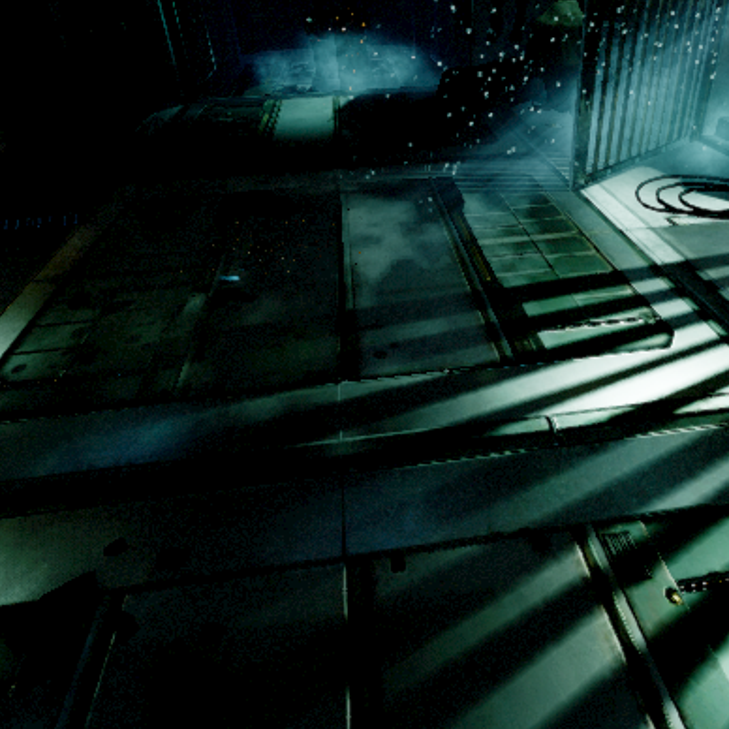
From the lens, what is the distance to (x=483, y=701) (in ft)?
4.63

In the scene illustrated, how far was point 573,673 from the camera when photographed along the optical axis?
4.69ft

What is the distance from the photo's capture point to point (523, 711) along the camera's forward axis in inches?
54.2

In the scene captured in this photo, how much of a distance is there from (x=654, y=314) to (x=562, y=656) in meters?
1.89

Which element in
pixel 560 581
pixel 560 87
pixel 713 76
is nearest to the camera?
pixel 560 581

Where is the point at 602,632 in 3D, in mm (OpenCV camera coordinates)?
(631, 704, 1504)

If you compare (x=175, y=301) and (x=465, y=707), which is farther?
(x=175, y=301)

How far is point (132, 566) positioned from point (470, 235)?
2.70m

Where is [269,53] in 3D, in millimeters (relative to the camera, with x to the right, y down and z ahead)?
(-1603, -5587, 11173)

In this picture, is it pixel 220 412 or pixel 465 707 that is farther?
pixel 220 412

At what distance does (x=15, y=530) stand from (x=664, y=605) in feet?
6.57

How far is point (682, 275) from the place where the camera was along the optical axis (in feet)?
10.1

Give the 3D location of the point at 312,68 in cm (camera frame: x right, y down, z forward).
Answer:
(-82, -521, 1084)

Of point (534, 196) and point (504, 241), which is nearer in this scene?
point (504, 241)

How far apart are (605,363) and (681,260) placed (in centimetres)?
122

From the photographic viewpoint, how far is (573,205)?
13.4 feet

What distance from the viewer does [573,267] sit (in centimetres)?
328

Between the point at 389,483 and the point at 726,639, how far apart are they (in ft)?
3.58

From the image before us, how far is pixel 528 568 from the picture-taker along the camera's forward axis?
5.57 feet

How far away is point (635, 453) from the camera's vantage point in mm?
2033

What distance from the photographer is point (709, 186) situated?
410 cm

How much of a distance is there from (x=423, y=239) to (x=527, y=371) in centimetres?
152

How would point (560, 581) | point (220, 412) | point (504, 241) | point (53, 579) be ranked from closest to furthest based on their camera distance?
point (560, 581) → point (53, 579) → point (220, 412) → point (504, 241)
